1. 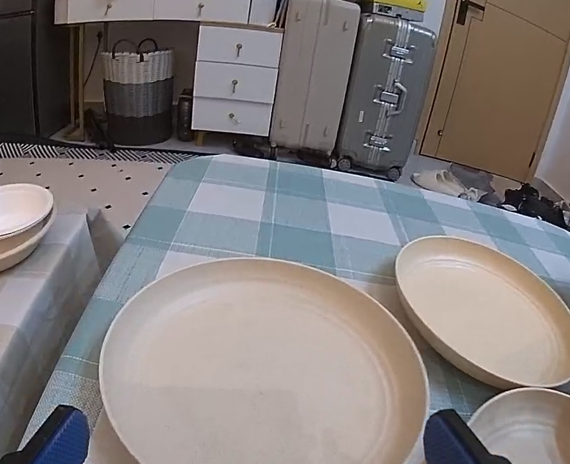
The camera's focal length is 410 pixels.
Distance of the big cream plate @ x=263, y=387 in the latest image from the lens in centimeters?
About 28.8 cm
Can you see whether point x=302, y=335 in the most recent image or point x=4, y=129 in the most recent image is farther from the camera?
Point x=4, y=129 in the most recent image
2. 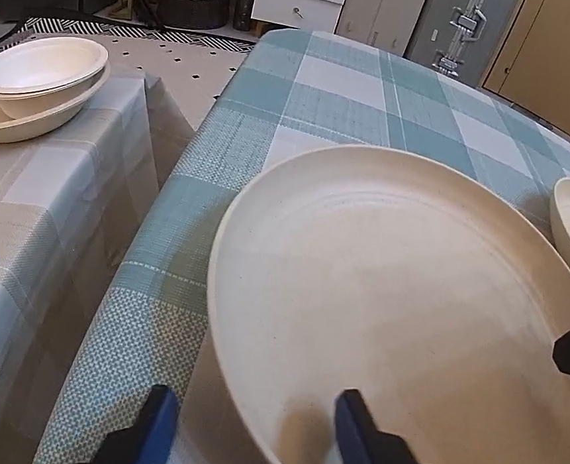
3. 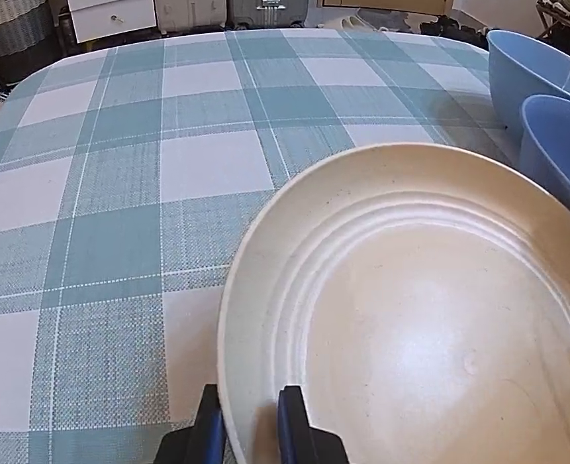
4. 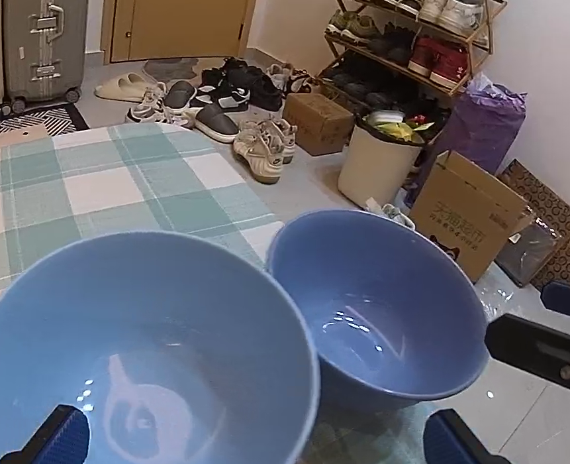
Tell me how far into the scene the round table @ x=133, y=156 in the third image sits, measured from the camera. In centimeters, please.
About 36.1 cm
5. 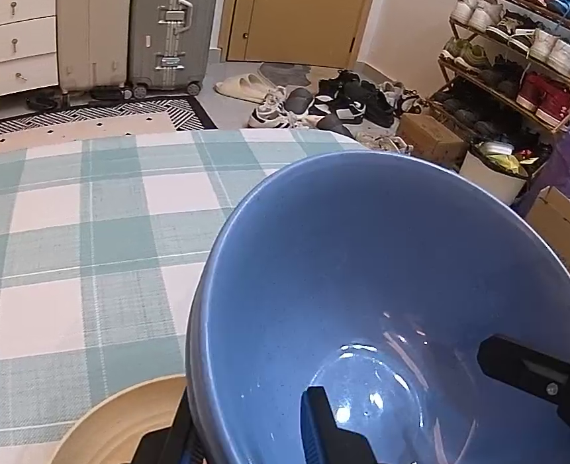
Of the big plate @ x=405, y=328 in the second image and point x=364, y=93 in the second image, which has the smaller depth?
The big plate @ x=405, y=328 in the second image
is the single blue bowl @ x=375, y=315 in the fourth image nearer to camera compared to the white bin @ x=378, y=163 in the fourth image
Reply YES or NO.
YES
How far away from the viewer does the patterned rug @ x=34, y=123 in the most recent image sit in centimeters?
About 175.2 cm
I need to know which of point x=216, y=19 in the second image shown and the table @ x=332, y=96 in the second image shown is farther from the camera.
Point x=216, y=19 in the second image shown
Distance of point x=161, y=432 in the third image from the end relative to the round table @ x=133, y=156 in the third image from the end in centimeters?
About 25.9 cm
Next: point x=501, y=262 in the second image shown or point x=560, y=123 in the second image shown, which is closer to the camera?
Point x=501, y=262 in the second image shown
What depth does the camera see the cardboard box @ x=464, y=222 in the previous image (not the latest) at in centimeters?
About 145.9 cm
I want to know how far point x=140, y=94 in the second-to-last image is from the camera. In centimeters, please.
About 207.8 cm
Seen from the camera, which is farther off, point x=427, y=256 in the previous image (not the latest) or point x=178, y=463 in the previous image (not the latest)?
Point x=427, y=256 in the previous image (not the latest)
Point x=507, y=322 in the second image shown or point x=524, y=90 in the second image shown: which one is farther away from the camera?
Point x=524, y=90 in the second image shown
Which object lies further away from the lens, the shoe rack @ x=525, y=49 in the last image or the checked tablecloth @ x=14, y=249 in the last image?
The shoe rack
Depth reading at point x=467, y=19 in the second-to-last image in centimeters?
About 149.7 cm
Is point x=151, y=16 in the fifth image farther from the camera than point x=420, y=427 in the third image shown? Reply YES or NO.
YES
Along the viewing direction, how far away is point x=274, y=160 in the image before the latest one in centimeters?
About 166.8 cm
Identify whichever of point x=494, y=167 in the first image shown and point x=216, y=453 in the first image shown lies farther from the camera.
Point x=494, y=167 in the first image shown
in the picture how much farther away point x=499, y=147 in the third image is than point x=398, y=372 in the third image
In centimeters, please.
About 25.6 cm
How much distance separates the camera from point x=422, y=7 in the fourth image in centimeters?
About 160.2 cm
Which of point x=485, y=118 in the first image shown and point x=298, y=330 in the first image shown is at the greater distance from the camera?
Point x=485, y=118 in the first image shown
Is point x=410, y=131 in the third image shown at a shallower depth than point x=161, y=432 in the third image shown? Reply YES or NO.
NO
